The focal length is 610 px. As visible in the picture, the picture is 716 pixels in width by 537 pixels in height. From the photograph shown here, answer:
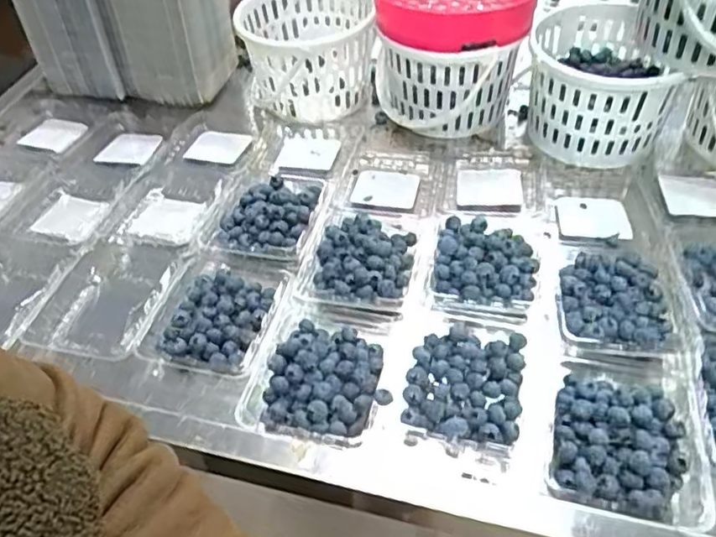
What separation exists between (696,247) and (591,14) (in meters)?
0.387

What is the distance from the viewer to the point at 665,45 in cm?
62.1

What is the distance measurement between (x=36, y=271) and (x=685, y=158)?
28.31 inches

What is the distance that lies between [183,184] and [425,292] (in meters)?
0.318

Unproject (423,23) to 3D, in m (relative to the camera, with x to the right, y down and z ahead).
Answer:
(0.070, -0.263, 0.653)

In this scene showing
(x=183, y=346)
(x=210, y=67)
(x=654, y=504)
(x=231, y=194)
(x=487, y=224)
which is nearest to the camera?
(x=654, y=504)

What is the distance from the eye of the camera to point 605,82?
2.004ft

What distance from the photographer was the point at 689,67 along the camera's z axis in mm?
612

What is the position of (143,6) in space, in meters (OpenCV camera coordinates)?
(-0.251, -0.308, 0.715)

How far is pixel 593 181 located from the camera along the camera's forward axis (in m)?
0.682

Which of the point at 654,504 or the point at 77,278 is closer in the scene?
the point at 654,504

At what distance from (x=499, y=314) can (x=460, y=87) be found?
28.5cm

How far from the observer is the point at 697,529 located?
405 millimetres

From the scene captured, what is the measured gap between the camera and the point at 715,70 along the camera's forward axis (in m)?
0.609

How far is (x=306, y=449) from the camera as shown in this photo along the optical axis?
17.83 inches

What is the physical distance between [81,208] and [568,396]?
54.2cm

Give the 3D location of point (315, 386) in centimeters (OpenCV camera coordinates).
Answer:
(-3.5, 9.5, 49.1)

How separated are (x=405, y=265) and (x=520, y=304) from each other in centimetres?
11.4

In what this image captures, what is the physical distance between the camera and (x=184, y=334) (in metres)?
0.545

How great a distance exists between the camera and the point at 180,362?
517 mm

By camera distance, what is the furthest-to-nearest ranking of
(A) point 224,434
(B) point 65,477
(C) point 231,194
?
(C) point 231,194 > (A) point 224,434 > (B) point 65,477

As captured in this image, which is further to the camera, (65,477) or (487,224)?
(487,224)

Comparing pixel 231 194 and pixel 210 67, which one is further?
pixel 210 67
